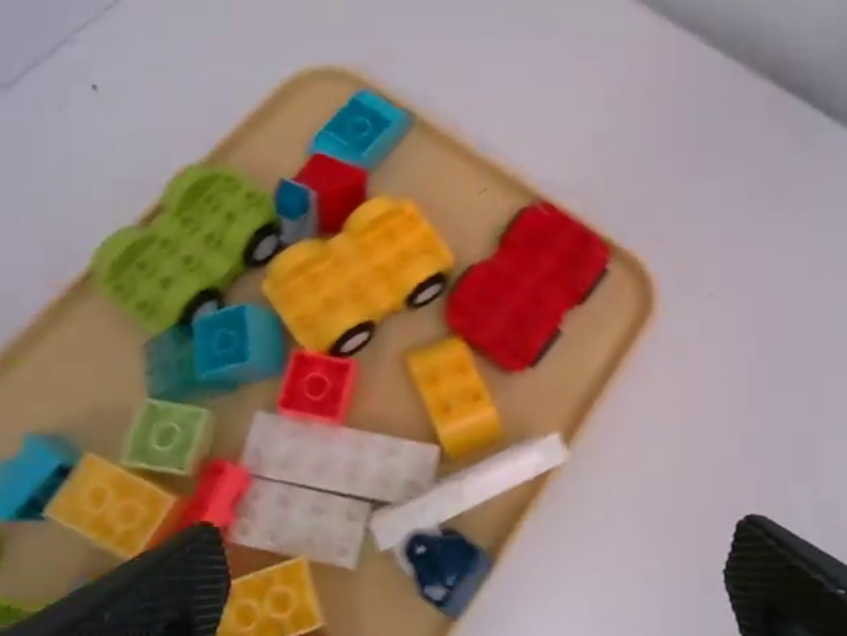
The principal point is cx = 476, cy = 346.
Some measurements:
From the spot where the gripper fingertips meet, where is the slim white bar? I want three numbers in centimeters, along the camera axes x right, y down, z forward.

(0.1, 3.2, 16.7)

